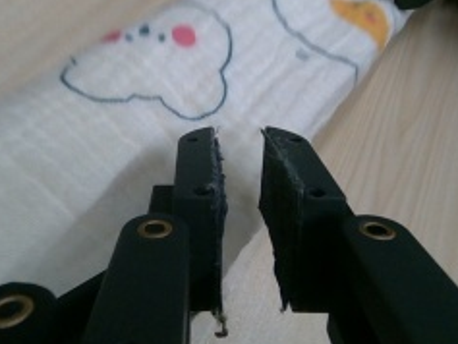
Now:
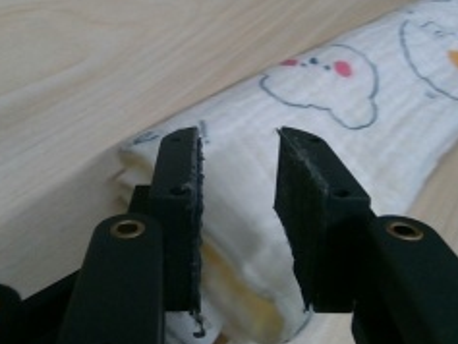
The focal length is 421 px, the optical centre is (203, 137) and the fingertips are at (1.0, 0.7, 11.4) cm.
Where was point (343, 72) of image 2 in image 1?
[183, 41]
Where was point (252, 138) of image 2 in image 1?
[32, 153]
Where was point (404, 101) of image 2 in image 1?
[267, 69]
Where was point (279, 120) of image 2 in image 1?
[81, 125]
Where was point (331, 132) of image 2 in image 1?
[163, 129]
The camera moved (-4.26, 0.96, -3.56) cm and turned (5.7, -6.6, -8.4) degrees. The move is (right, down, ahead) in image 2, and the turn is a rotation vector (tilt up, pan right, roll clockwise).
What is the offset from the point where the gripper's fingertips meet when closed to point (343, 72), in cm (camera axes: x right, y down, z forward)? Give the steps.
In image 1: (183, 41)
Lens distortion: small
With the camera's turn undone = (183, 41) rotated by (-5.7, 6.6, 8.4) degrees = (242, 86)
Parallax in x = 242 − 343 = -101 px
Pixels from centre = 242 − 203 = 39 px
Depth = (focal length × move right − pixels from centre × move ahead) / parallax = (421 × (-4.26) − 39 × (-3.56)) / (-101) = (-1793.46 − (-138.84)) / (-101) = -1654.62 / (-101) = 16.4 cm
Right of the camera = (x − centre x) × depth / focal length = (343 − 203) × 16.4 / 421 = 5.5 cm
Down from the camera = (y − centre y) × depth / focal length = (72 − 137) × 16.4 / 421 = -2.5 cm
Offset = (right, down, depth) − fingertips = (5.5, -2.5, 16.4) − (1.0, 0.7, 11.4) = (4.5, -3.2, 5.0) cm
Between the fingers? no
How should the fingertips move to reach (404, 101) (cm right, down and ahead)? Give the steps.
In image 1: (267, 69)
Lens distortion: small
With the camera's turn undone = (267, 69) rotated by (-5.7, 6.6, 8.4) degrees = (323, 124)
Parallax in x = 323 − 404 = -81 px
Pixels from centre = 323 − 203 = 120 px
Depth = (focal length × move right − pixels from centre × move ahead) / parallax = (421 × (-4.26) − 120 × (-3.56)) / (-81) = (-1793.46 − (-427.2)) / (-81) = -1366.26 / (-81) = 16.9 cm
Right of the camera = (x − centre x) × depth / focal length = (404 − 203) × 16.9 / 421 = 8.1 cm
Down from the camera = (y − centre y) × depth / focal length = (101 − 137) × 16.9 / 421 = -1.4 cm
Offset = (right, down, depth) − fingertips = (8.1, -1.4, 16.9) − (1.0, 0.7, 11.4) = (7.1, -2.1, 5.5) cm
Between the fingers? no
